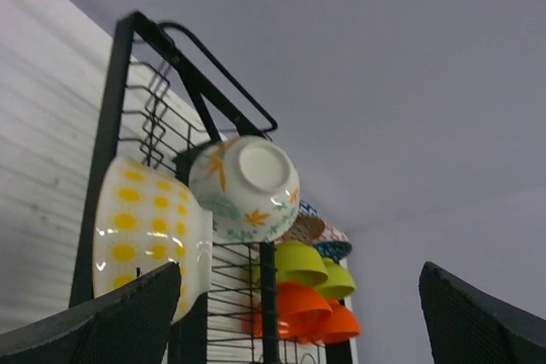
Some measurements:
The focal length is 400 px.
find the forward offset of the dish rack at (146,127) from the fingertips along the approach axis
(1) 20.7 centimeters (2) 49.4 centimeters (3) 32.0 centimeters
(3) 32.0 centimeters
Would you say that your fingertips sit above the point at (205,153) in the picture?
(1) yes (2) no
(2) no
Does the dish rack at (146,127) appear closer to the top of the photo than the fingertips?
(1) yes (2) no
(1) yes
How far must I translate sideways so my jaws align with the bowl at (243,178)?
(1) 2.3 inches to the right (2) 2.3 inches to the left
(2) 2.3 inches to the left
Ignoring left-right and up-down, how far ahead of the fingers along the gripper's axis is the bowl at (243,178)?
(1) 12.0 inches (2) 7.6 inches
(2) 7.6 inches
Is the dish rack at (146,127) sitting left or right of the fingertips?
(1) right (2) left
(2) left
